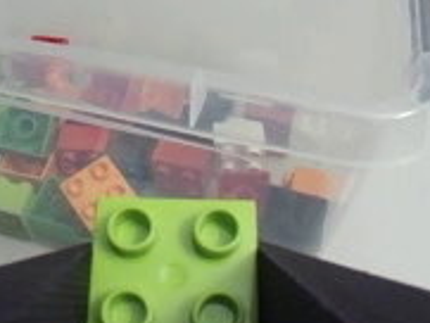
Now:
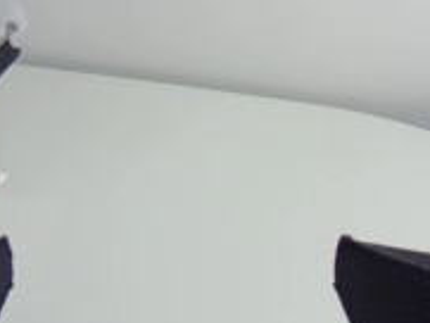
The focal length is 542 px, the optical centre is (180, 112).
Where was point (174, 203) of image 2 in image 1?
out of view
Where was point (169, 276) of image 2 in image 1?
out of view
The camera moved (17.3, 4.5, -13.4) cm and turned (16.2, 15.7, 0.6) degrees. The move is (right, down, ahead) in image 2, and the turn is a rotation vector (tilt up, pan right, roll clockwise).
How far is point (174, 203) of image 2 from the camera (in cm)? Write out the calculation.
Same point in image 1: out of view, so can't triangulate
Depth by eye ≈ 50.7 cm
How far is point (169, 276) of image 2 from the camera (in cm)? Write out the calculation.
Same point in image 1: out of view, so can't triangulate
Depth by eye ≈ 42.0 cm
